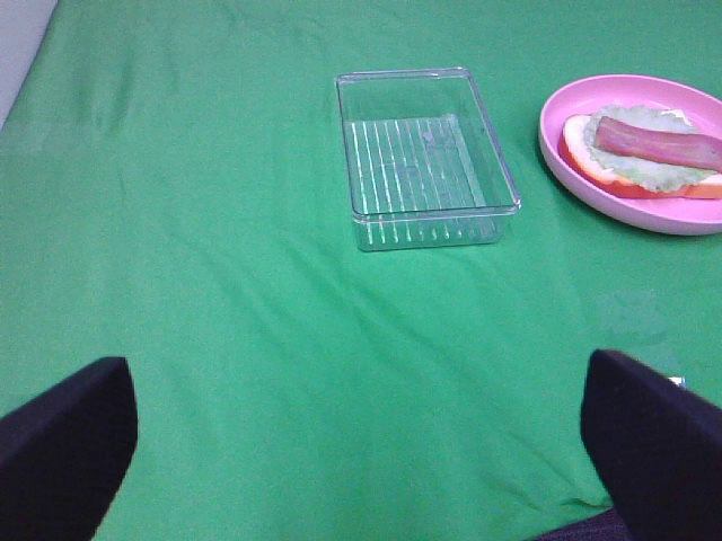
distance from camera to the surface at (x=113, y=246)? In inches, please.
Roughly 18.0 inches

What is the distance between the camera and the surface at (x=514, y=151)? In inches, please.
Roughly 21.5 inches

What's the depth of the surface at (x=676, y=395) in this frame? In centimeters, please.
Roughly 9.7 centimeters

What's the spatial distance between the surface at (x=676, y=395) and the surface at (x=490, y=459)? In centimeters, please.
Roughly 28.3 centimeters

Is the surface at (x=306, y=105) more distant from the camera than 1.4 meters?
No

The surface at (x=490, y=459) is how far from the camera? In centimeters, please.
Roughly 35.5 centimeters

